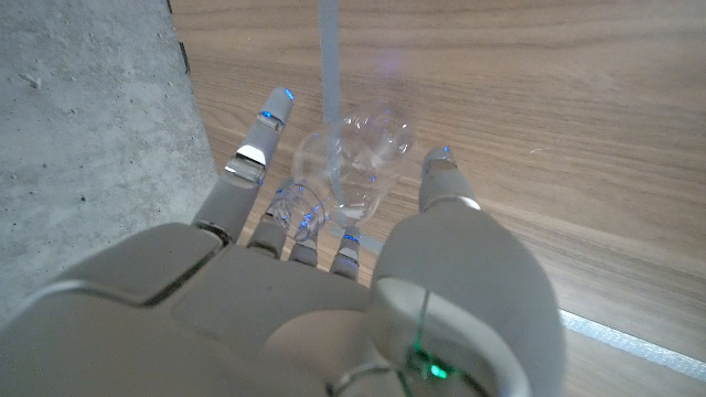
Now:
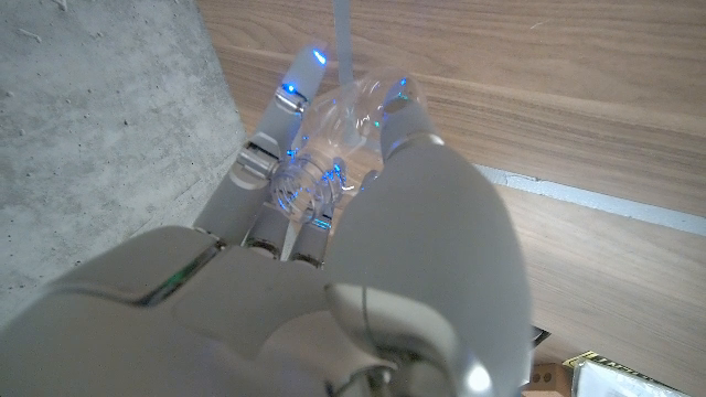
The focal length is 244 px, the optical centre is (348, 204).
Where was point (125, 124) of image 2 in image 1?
[82, 200]
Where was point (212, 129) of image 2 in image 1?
[189, 204]
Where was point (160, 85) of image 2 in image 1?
[135, 160]
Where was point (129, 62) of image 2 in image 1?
[103, 137]
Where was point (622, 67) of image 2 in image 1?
[637, 204]
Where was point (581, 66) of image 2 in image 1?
[589, 196]
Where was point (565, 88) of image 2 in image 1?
[572, 215]
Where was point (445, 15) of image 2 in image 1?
[437, 129]
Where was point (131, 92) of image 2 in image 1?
[98, 167]
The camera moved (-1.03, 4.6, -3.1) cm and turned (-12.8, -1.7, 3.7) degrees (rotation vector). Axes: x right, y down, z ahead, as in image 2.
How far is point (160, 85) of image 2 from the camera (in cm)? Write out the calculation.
In image 1: (135, 160)
Lens distortion: small, but non-square pixels can throw off triangulation
Depth by eye ~ 32.2 cm
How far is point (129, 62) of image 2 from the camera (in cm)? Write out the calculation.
In image 1: (103, 137)
Lens distortion: small, but non-square pixels can throw off triangulation
Depth by eye ~ 28.9 cm
